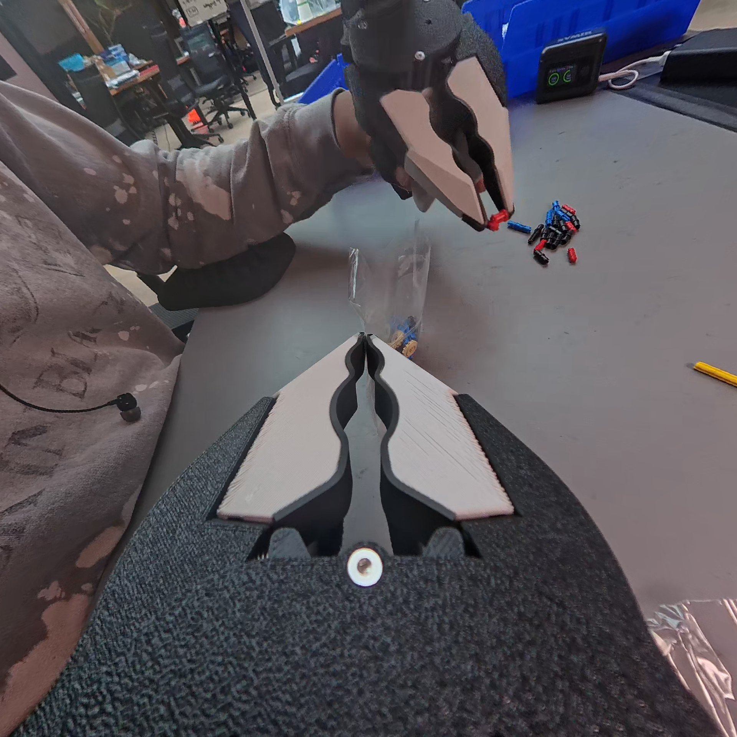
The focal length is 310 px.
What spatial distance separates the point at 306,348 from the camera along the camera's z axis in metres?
0.278

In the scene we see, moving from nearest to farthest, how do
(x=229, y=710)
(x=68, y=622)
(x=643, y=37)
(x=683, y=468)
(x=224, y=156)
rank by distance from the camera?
(x=229, y=710) → (x=683, y=468) → (x=68, y=622) → (x=224, y=156) → (x=643, y=37)

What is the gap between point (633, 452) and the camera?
0.162 meters

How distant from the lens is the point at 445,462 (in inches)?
2.95

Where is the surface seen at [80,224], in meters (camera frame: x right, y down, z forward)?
(-0.273, -0.136, 0.292)

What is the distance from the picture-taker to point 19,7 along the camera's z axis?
3653 mm

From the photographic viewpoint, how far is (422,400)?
3.72 inches

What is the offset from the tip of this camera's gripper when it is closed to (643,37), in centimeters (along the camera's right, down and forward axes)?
(40.7, -47.6, 30.5)

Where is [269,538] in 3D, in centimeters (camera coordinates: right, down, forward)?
(-1.9, 3.3, 6.0)

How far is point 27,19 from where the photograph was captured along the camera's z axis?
144.59 inches

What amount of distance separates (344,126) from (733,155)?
0.348 metres

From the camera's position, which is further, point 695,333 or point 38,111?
point 38,111

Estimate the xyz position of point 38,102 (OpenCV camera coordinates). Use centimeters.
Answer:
(-28.9, -23.4, 27.1)

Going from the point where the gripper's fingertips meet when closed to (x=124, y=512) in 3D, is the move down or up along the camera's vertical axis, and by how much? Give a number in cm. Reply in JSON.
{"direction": "down", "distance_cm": 11.2}

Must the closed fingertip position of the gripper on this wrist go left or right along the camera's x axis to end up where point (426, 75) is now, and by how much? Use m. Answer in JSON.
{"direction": "right", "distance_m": 0.038}

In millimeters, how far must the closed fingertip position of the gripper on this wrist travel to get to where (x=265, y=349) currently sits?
171

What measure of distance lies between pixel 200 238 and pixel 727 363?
454mm

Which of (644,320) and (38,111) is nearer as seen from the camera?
(644,320)

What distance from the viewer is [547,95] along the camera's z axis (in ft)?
1.445

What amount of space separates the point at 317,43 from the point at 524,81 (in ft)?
9.455

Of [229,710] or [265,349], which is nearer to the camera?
[229,710]

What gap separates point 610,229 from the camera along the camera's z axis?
264mm

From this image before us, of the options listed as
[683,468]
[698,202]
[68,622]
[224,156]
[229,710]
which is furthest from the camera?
[224,156]

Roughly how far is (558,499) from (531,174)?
40.2 centimetres

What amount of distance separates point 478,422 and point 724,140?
0.434 m

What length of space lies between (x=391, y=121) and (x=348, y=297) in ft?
0.478

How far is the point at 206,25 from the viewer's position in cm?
367.6
